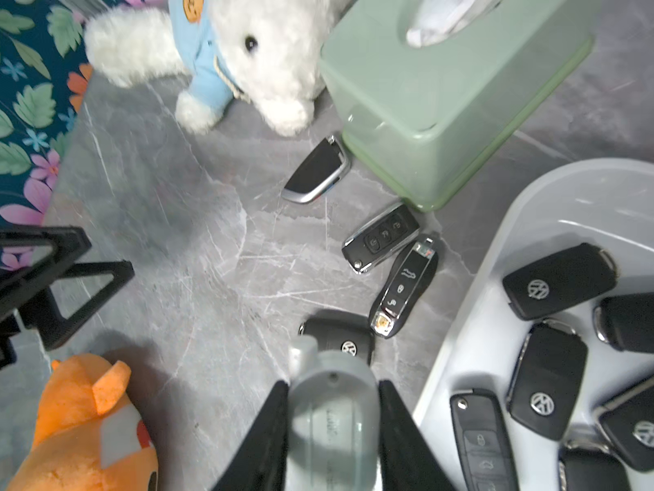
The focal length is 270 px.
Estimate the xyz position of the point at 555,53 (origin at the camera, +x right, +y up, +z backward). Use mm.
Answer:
(150, 118, -180)

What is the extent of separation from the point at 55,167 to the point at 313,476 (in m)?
0.653

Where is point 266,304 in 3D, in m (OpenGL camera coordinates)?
(-0.060, -0.054, -0.273)

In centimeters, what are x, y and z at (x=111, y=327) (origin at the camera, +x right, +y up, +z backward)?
(-26.6, -9.4, -33.7)

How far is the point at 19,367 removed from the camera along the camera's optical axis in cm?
38.0

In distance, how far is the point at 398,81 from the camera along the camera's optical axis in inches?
6.28

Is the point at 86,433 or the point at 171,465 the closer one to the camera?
the point at 86,433

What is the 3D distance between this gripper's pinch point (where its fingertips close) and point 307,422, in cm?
2.0

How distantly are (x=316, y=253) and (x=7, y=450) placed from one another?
0.489 meters

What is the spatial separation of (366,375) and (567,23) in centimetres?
21.8

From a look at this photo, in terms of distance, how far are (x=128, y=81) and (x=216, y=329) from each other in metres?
0.296

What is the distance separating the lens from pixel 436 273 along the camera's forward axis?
0.227 metres

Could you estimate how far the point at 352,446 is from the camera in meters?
0.077

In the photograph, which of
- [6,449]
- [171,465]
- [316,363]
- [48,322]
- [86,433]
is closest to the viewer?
[316,363]

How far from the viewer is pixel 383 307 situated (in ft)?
0.728

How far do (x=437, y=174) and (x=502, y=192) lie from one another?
2.88 inches

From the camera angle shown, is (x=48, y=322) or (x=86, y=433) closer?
(x=48, y=322)

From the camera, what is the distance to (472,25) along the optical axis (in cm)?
14.9

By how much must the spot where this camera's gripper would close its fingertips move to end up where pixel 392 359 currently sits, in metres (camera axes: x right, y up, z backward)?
(0.054, -0.038, -0.131)

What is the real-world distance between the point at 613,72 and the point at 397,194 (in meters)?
0.181

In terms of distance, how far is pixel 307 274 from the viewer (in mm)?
264

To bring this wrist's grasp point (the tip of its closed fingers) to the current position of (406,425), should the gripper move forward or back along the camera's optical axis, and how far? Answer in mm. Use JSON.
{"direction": "back", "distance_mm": 23}

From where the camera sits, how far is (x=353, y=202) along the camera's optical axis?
261 mm

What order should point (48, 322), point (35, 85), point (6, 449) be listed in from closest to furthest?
point (48, 322) < point (6, 449) < point (35, 85)

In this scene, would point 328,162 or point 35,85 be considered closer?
point 328,162

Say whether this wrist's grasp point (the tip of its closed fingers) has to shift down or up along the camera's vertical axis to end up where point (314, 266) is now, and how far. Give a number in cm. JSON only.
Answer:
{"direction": "up", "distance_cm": 3.0}

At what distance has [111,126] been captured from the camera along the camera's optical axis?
41.1 cm
